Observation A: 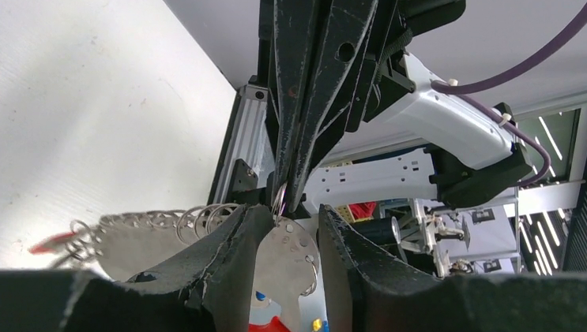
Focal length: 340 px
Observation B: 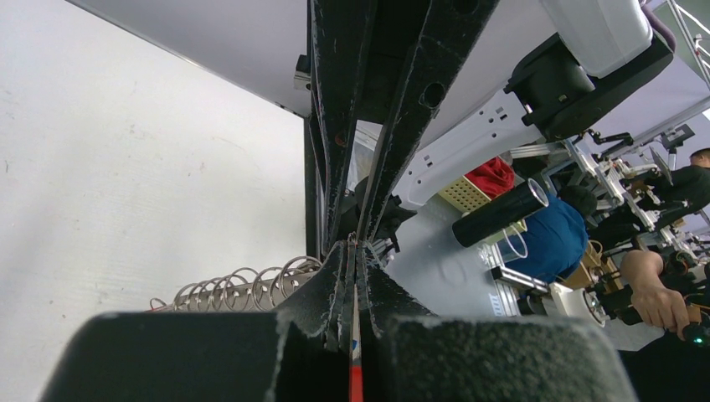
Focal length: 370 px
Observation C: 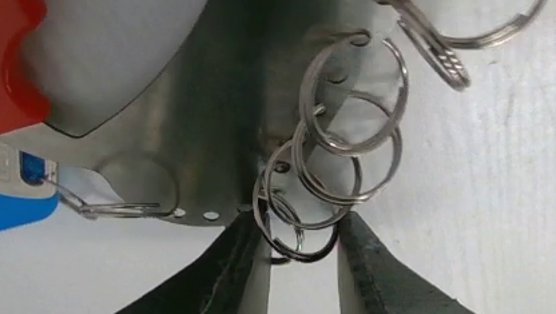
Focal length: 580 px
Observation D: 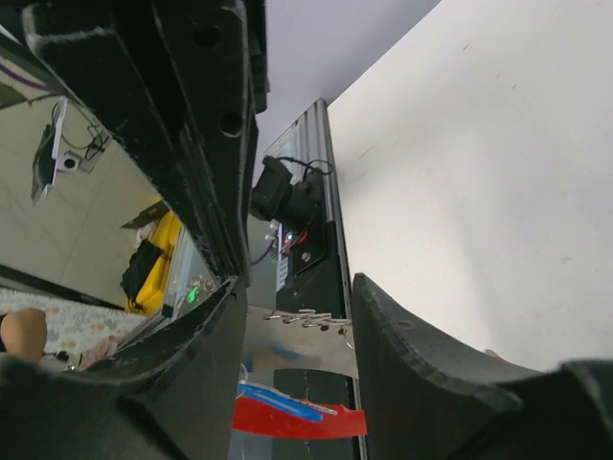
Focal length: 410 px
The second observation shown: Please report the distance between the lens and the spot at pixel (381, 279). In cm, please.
9.9
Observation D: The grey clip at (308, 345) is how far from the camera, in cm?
20.3
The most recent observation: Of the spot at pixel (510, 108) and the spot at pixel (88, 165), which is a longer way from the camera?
spot at pixel (88, 165)
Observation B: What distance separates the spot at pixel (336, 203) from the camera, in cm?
16.0
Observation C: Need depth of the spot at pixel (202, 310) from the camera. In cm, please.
8.2
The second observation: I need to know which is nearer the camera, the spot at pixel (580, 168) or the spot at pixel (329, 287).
spot at pixel (329, 287)
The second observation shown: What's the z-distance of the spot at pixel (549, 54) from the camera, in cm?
39.8
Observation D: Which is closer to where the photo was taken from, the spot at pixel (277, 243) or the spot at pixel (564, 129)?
spot at pixel (564, 129)
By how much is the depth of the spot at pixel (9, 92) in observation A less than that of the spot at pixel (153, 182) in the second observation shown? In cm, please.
12.6
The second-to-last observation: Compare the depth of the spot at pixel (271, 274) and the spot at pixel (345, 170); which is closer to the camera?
spot at pixel (345, 170)
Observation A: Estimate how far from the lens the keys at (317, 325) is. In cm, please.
80.5
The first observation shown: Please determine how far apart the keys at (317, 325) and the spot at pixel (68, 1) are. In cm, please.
77.2
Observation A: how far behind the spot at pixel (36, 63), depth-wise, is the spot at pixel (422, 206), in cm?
290.5
